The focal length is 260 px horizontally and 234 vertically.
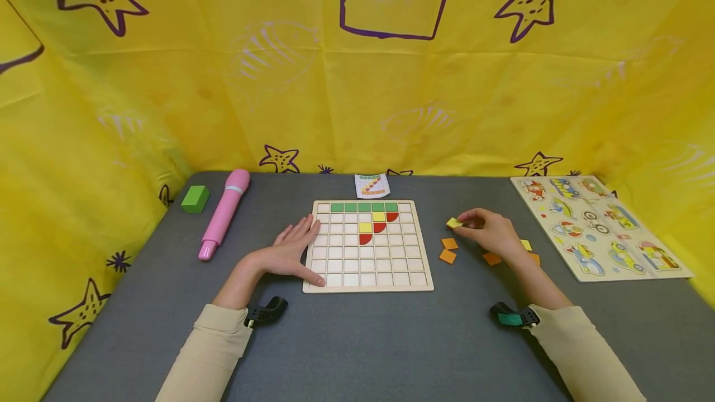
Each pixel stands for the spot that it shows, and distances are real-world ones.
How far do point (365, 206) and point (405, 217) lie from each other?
91mm

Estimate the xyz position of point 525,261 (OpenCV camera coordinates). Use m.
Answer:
(0.253, 0.105, 0.401)

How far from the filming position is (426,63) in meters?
0.431

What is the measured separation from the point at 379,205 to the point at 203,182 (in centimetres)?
44.0

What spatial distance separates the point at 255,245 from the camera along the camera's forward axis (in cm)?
50.0

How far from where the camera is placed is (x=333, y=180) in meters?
0.633

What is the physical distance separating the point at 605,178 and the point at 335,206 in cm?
67.9

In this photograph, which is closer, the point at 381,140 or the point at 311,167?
the point at 381,140

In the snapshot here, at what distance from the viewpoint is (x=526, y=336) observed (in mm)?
401

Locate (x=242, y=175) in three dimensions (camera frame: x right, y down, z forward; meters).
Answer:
(-0.271, -0.062, 0.590)

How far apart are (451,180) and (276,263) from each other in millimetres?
471

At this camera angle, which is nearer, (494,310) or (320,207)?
(494,310)

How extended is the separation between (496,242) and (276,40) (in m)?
0.516

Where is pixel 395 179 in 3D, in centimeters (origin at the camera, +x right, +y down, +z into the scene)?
(8.4, -5.6, 64.2)

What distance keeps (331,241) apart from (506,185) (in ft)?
1.533

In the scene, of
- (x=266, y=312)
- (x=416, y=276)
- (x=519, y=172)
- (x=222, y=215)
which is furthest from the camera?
(x=519, y=172)

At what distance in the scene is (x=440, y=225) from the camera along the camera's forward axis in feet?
1.773

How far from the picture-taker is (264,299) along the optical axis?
1.398ft

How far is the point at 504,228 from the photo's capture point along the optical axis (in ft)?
1.432

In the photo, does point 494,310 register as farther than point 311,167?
No

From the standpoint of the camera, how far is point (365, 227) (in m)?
0.533

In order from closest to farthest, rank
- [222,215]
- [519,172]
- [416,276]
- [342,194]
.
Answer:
[416,276] → [222,215] → [342,194] → [519,172]

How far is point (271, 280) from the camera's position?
447 mm
